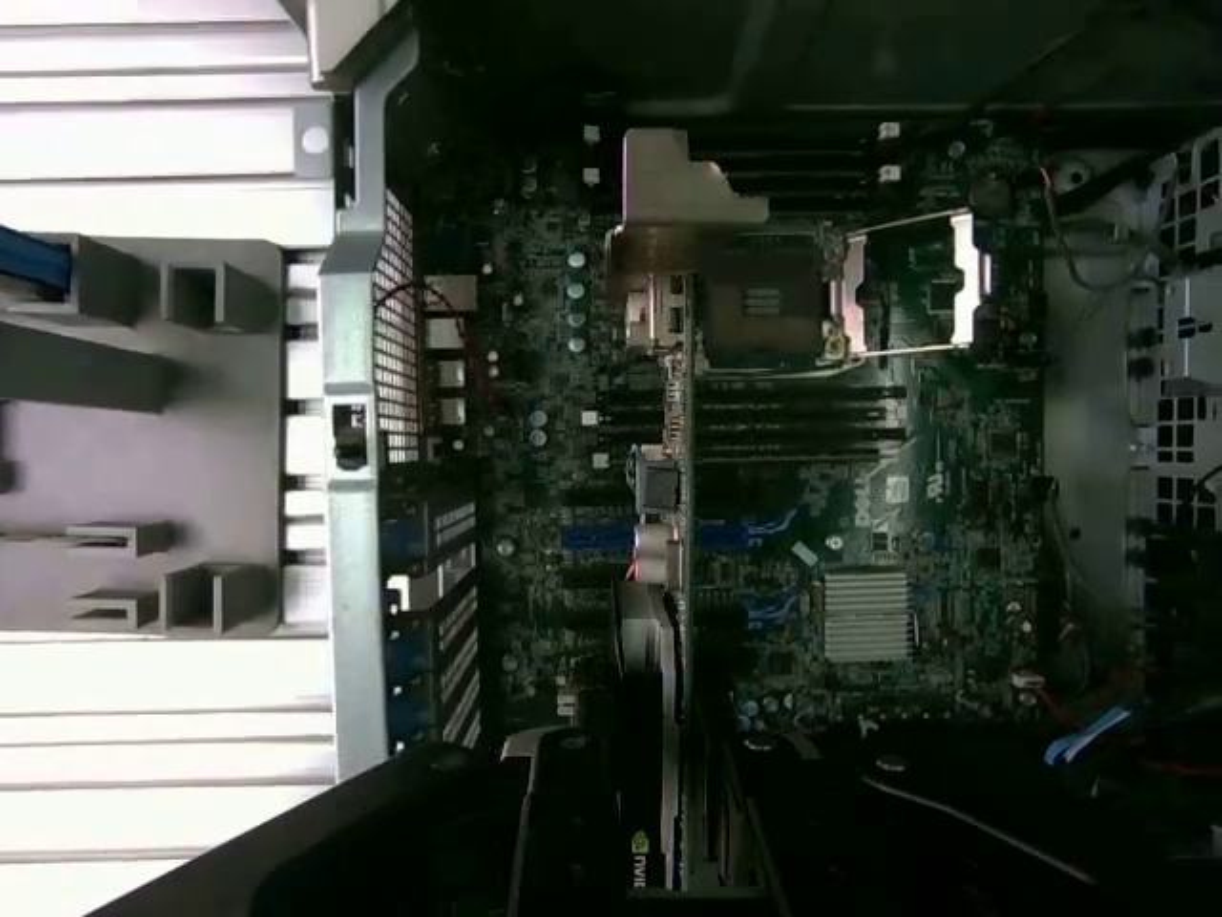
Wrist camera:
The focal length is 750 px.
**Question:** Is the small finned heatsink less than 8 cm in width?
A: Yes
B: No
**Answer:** A

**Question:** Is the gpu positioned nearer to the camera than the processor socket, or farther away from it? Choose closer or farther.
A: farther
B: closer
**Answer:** B

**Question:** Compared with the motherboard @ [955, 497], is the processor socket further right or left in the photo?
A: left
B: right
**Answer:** A

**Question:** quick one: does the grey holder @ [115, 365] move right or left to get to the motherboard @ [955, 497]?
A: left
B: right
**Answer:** B

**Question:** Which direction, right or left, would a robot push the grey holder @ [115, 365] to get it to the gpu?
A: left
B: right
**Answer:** B

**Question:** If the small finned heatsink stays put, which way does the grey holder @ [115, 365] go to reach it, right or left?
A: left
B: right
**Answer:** B

